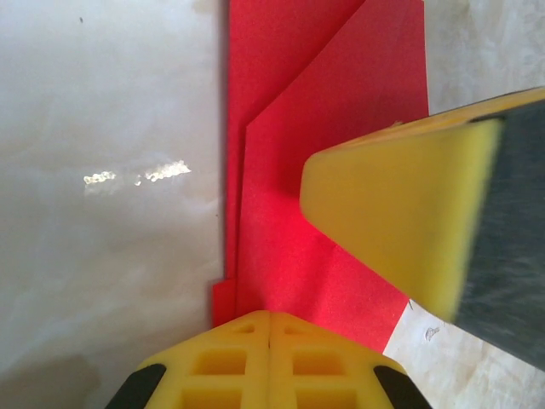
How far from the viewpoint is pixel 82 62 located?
0.063m

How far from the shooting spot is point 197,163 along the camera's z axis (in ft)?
0.262

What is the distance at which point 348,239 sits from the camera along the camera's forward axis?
0.069m

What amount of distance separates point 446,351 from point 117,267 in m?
0.173

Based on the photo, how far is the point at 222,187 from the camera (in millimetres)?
84

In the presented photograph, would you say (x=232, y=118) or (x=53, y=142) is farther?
(x=232, y=118)

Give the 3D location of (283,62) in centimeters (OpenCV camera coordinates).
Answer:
(0.4, -4.0, 9.1)

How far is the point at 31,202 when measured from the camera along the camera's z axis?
6.0cm

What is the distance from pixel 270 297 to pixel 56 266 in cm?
5.3

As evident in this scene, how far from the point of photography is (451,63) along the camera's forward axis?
15.2 centimetres

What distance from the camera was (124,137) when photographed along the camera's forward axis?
69 mm

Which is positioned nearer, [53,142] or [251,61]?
[53,142]

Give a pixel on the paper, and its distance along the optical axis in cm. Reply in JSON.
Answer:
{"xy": [324, 127], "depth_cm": 10.2}

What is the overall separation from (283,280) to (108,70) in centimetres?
6.8

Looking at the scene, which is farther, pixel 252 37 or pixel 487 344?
pixel 487 344

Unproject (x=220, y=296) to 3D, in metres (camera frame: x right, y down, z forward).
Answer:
(-0.012, 0.023, 0.085)

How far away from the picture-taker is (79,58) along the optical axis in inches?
2.49

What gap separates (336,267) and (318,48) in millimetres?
68
